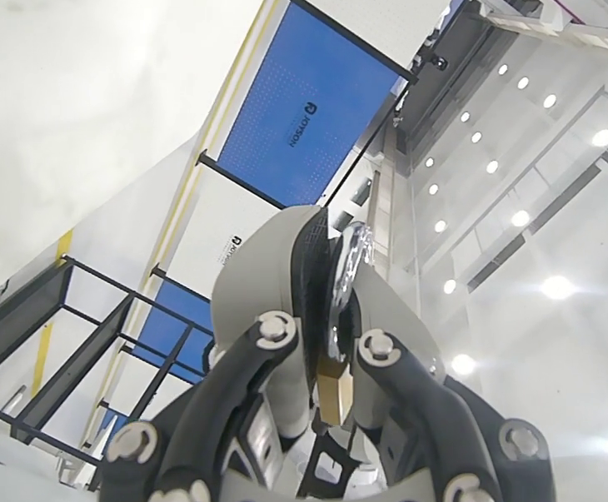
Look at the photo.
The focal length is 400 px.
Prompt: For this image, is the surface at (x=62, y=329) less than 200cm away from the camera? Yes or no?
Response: No

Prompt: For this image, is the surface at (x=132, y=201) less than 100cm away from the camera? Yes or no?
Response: No

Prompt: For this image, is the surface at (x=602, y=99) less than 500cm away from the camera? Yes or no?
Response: No

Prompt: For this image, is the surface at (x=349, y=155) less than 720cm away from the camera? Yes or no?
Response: Yes

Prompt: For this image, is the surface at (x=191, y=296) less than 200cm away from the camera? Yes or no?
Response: No

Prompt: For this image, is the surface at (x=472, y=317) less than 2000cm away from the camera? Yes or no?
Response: Yes

